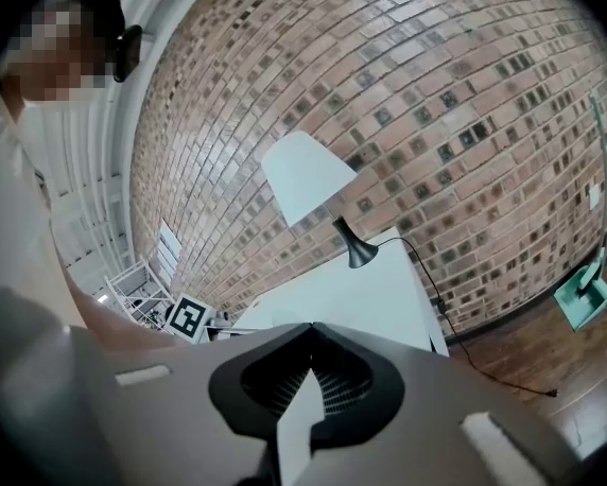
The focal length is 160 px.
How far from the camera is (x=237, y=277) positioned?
92.2cm

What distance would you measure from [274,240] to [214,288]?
78.7 cm

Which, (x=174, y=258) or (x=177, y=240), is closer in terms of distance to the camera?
(x=177, y=240)

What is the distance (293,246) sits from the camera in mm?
658

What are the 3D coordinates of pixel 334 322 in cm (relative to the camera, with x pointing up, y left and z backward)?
(-15.7, -6.1, -29.4)

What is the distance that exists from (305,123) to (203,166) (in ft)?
1.745

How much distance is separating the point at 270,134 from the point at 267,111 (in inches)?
3.13

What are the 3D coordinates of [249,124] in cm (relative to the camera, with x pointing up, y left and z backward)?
(43.1, 19.9, -49.4)

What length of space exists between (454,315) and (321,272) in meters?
0.631

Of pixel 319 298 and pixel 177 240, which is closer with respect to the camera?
pixel 319 298

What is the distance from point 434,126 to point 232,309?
59.42 inches

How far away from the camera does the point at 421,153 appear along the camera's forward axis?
347 mm

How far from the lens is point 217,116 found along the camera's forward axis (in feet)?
1.710

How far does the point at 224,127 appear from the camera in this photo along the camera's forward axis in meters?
0.534

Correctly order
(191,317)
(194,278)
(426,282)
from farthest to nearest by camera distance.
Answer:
(194,278) → (426,282) → (191,317)

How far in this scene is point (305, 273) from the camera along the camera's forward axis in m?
0.698

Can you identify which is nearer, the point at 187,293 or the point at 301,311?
the point at 301,311

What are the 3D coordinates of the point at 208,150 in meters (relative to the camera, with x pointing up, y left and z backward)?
(0.418, 0.431, -0.609)

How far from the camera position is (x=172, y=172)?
76.9 cm

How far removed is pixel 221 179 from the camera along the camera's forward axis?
2.139 feet

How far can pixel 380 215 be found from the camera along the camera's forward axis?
47.3cm

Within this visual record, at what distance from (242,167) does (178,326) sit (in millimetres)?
580

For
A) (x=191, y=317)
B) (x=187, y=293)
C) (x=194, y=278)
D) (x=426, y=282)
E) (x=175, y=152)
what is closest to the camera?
(x=191, y=317)
